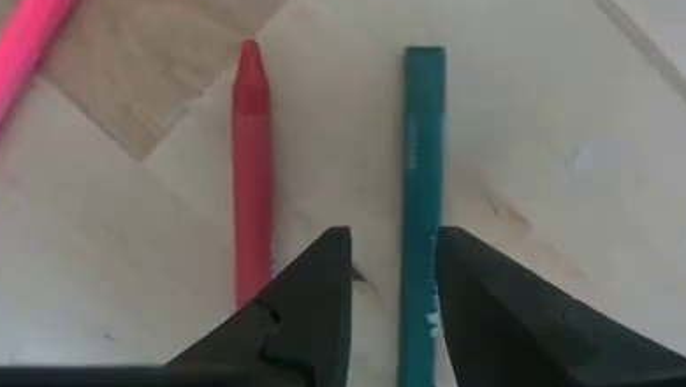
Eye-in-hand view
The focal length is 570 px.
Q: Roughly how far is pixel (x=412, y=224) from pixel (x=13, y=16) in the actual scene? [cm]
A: About 8.7 cm.
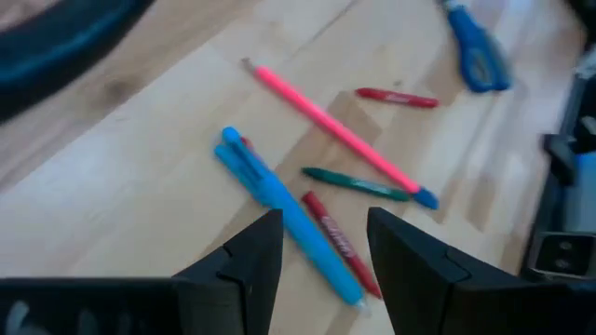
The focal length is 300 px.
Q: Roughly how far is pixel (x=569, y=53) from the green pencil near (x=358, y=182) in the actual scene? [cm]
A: About 43.7 cm.
